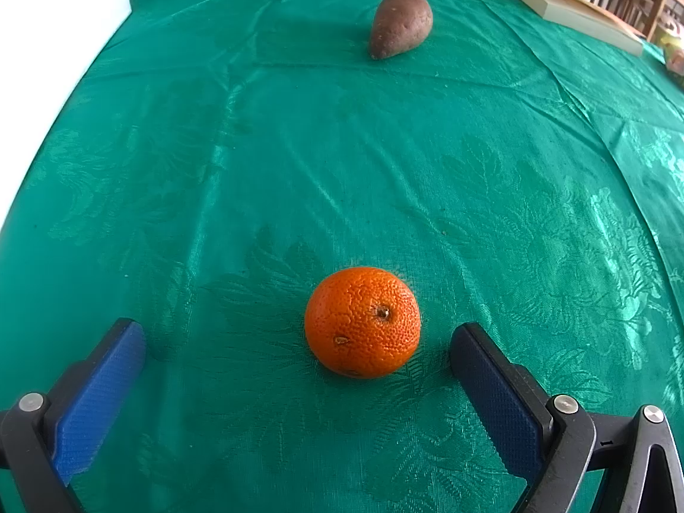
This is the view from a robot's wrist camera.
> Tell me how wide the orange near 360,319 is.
Approximately 1.3 inches.
